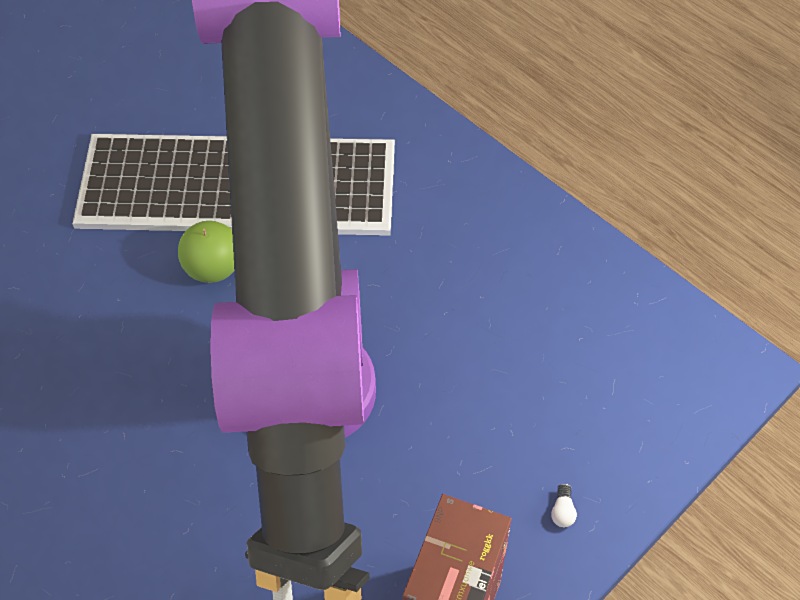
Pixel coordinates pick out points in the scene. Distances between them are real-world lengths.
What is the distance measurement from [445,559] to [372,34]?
172.7 centimetres

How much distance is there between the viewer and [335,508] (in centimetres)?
88.9

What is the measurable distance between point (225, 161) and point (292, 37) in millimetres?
589

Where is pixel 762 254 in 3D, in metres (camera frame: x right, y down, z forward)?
(0.667, -0.084, 2.248)

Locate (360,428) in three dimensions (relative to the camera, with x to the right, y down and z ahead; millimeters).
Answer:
(-40, 131, 1250)

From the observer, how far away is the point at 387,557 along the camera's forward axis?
1.177 m

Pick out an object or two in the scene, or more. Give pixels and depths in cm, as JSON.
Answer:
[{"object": "bulb", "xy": [563, 507], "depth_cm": 117.7}]

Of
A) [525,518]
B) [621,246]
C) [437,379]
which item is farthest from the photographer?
[621,246]

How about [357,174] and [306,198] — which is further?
[357,174]

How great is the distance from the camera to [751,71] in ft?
8.154

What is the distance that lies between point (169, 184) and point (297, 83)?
0.594 m

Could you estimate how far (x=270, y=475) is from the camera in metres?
0.868

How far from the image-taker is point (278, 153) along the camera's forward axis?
0.832 metres

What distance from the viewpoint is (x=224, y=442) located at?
1.243m

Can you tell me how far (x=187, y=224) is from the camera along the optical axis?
1372mm

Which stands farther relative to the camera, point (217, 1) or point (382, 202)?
point (382, 202)

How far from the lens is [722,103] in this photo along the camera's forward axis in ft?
8.009

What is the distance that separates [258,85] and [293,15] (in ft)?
0.181
